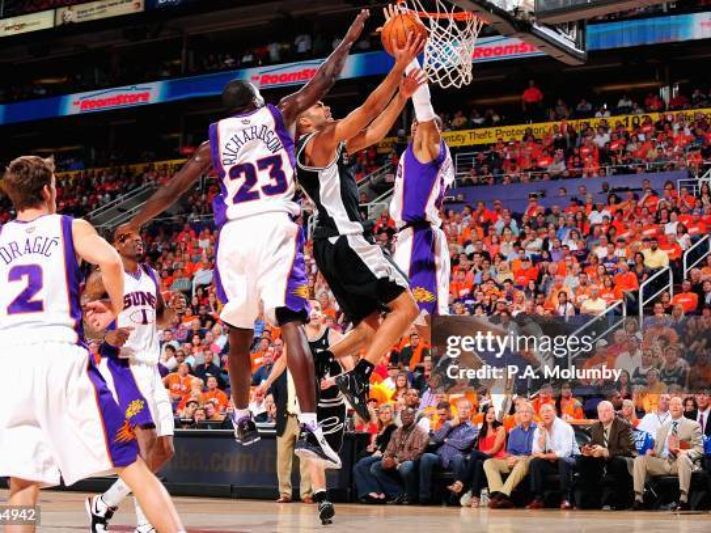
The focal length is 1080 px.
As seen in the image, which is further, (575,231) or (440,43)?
(575,231)

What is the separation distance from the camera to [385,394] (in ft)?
43.7

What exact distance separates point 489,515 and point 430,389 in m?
2.50

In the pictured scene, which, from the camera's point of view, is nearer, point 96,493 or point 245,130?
point 245,130

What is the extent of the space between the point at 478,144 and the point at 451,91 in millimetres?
4726

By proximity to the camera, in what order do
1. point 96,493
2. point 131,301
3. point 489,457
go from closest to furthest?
point 131,301 → point 489,457 → point 96,493

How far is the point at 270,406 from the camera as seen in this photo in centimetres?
1412

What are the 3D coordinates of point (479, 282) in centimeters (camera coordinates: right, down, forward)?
(197, 25, 1712)

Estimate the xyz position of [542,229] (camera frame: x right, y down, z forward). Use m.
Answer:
(3.12, -0.61, 18.02)

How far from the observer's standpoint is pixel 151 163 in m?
30.1

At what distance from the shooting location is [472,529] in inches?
325

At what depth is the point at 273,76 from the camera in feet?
90.2

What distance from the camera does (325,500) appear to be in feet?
30.5

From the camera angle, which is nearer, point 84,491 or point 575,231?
point 84,491

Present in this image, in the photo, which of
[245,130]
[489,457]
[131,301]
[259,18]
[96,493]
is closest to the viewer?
[245,130]

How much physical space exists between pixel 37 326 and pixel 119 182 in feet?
83.1

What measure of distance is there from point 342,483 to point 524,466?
2398 millimetres

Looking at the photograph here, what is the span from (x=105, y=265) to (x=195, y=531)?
3662 mm

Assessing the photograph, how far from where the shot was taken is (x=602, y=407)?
11328 mm

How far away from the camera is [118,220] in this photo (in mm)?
27409

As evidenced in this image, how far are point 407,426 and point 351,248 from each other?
548 centimetres

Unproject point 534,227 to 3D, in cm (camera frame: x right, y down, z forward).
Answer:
(309, -68, 1865)

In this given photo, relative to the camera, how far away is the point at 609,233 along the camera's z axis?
57.4 ft
